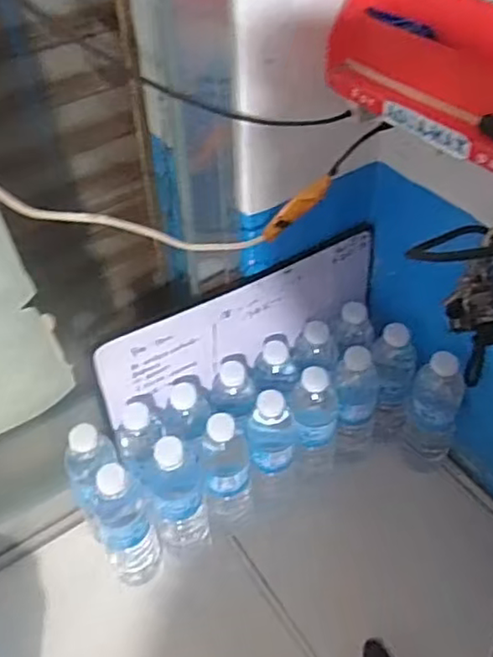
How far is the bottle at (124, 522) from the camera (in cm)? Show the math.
Edges: (104, 464), (144, 583)
Real span ≈ 14.5 cm
Apparent span = √((144 − 104)² + (583 − 464)²) = 126 px
Focal length ≈ 640 px
Distance = focal length × real span / apparent span = 640 × 14.5 / 126 = 73.7 cm
